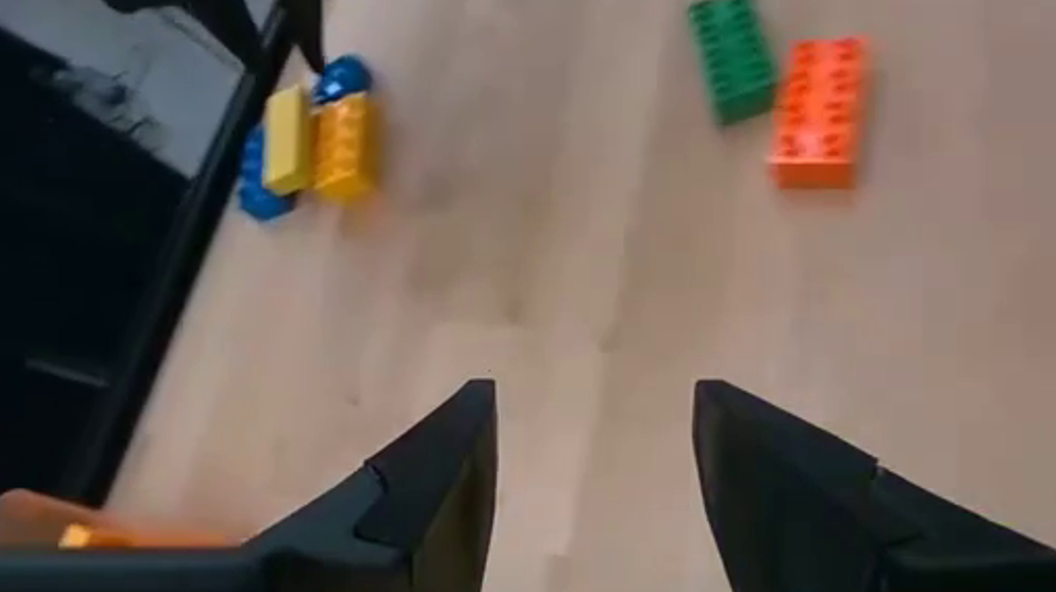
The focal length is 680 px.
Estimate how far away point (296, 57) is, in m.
0.503
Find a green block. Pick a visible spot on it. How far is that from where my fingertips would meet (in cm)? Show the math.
Where the fingertips would meet: at (591, 421), depth: about 11.0 cm
Green block: at (738, 65), depth: about 30.6 cm
Forward = object depth - fingertip depth = 30.6 - 11.0 = 19.6 cm
Right of the fingertips: about 8.6 cm
Down from the fingertips: about -12.8 cm
Distance = sqrt(forward^2 + right^2 + down^2) = sqrt(19.6^2 + 8.6^2 + (-12.8)^2) = 24.9 cm
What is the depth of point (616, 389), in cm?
29.1
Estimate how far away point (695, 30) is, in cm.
32.4
